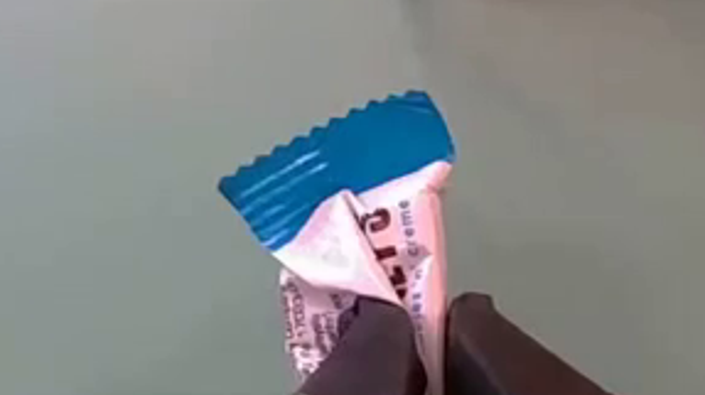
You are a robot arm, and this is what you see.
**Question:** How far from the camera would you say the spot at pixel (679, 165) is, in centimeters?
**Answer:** Maybe 20 cm.

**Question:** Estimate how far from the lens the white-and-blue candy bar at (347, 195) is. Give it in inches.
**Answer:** I'd estimate 4 in.

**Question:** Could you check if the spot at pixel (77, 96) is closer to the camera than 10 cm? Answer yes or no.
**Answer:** no

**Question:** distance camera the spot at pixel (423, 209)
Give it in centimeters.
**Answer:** 11 cm.

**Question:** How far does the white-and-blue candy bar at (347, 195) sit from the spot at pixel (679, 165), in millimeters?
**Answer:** Estimated: 123 mm.

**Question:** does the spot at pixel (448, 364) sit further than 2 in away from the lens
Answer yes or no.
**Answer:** yes

